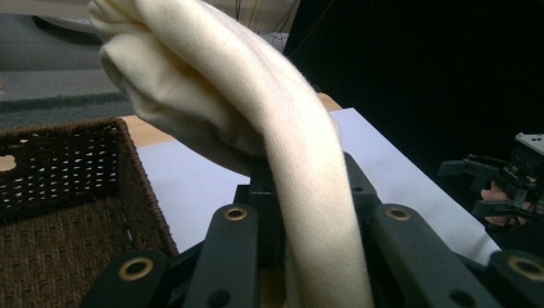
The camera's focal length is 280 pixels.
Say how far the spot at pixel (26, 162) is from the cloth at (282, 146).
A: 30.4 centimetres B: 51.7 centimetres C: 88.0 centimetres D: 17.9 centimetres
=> A
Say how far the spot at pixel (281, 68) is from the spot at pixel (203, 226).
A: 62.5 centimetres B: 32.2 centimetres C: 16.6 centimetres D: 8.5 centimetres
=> B
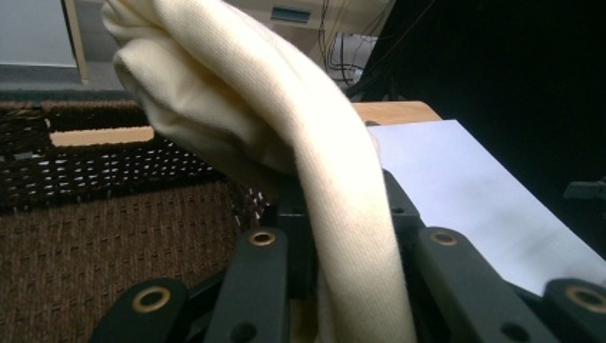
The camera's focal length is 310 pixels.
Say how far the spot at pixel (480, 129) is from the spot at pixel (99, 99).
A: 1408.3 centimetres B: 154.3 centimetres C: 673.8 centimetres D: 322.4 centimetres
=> B
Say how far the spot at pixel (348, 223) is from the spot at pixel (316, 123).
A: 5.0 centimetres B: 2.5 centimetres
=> B
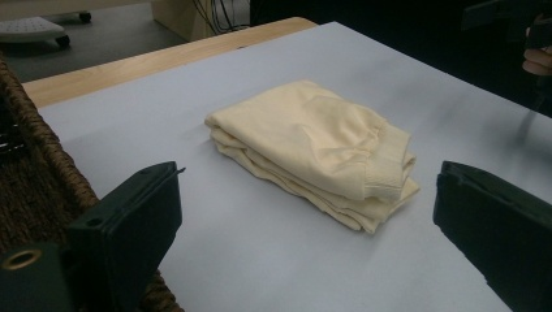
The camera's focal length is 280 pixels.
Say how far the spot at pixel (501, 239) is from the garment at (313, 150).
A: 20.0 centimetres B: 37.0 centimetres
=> A
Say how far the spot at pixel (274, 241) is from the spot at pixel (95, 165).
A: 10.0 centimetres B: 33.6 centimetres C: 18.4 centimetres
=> C
